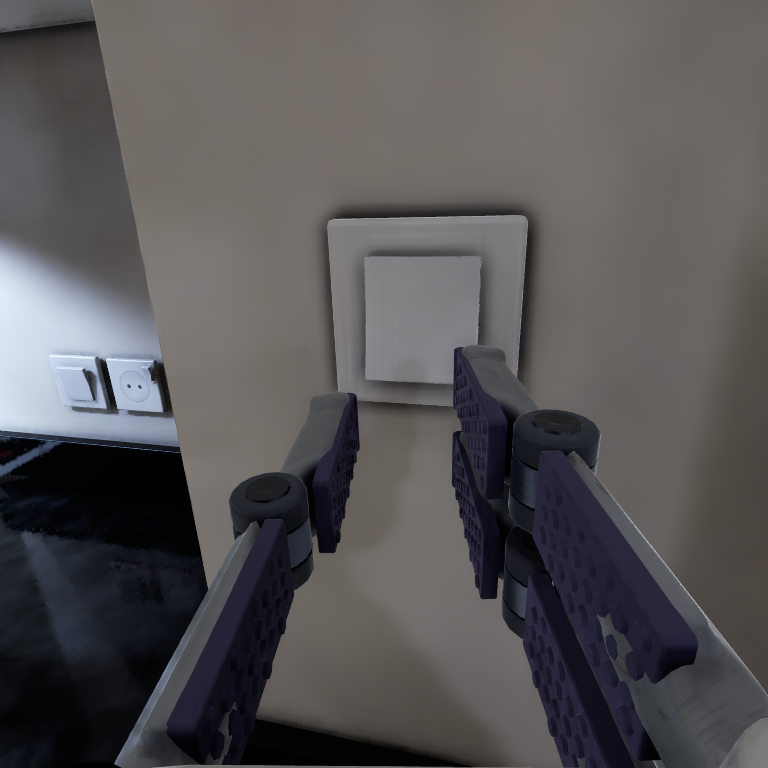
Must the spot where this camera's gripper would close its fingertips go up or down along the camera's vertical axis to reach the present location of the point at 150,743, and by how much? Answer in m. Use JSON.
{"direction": "down", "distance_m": 0.022}

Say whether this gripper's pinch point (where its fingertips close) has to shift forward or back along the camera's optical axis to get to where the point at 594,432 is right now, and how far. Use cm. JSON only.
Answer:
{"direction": "back", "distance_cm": 4.4}

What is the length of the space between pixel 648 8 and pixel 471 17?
0.202 feet

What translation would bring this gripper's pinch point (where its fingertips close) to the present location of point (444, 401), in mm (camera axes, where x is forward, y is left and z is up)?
(104, -23, 9)

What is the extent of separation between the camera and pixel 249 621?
0.232 ft

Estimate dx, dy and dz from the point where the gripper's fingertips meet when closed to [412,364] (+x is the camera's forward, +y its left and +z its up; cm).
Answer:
(9.2, -0.7, 2.6)

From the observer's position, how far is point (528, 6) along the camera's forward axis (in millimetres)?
181

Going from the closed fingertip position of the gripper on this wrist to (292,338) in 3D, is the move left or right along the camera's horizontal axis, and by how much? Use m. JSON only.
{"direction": "left", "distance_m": 0.052}

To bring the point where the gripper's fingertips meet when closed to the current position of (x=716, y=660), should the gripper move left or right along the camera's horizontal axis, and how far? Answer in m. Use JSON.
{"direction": "right", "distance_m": 0.027}

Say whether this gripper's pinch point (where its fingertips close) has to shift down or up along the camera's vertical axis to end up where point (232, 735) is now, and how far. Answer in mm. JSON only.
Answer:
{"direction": "down", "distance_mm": 29}

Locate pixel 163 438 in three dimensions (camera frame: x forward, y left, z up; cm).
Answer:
(78.0, 34.8, -8.6)

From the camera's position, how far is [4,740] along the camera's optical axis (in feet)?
1.497

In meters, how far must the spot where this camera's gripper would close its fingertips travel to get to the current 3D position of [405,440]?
0.128

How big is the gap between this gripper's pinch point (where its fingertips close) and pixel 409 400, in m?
0.109

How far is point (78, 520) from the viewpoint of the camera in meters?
0.771

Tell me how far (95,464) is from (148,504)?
0.109 meters

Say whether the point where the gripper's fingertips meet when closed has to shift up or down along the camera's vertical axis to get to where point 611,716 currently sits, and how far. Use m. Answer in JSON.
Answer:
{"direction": "down", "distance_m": 0.028}

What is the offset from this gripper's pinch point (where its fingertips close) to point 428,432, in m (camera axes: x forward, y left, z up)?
(0.122, -0.017, -0.008)

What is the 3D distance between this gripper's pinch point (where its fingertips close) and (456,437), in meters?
0.021

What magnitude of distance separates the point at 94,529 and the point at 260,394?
64.6 cm
